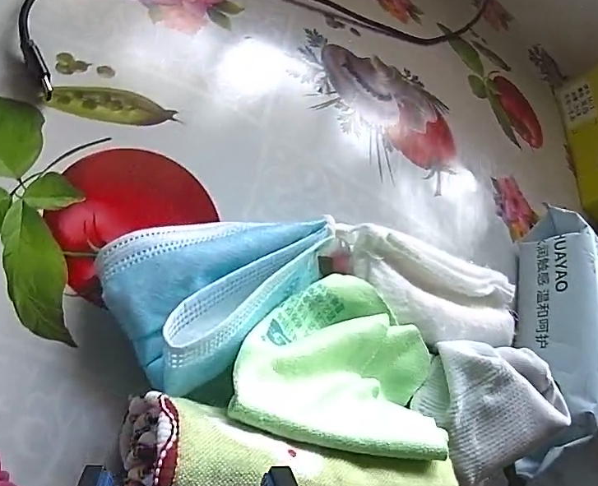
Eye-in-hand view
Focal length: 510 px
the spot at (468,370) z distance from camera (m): 0.198
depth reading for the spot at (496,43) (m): 0.437
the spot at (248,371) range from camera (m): 0.142
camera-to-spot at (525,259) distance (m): 0.301
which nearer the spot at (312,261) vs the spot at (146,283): spot at (146,283)
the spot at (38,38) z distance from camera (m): 0.186
